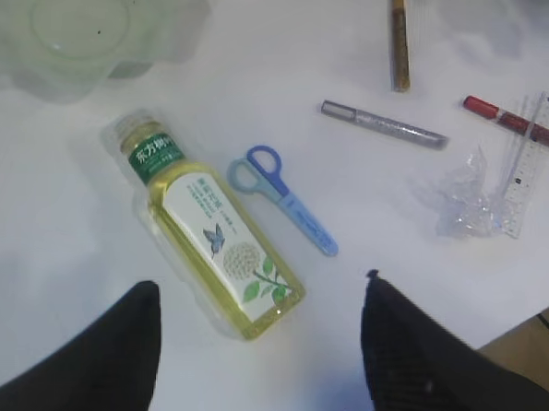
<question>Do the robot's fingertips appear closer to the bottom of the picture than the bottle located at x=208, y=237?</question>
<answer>Yes.</answer>
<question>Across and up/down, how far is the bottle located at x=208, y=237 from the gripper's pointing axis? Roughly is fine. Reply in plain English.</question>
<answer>Aligning the claw with the bottle located at x=208, y=237 in the tool frame takes 0.04 metres left and 0.08 metres down.</answer>
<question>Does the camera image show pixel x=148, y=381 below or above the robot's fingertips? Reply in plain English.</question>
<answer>Pixel x=148, y=381 appears below the robot's fingertips in the camera image.</answer>
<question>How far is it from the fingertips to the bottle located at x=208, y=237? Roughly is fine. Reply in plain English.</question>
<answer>The bottle located at x=208, y=237 is located 0.22 metres from the end effector's fingertips.</answer>
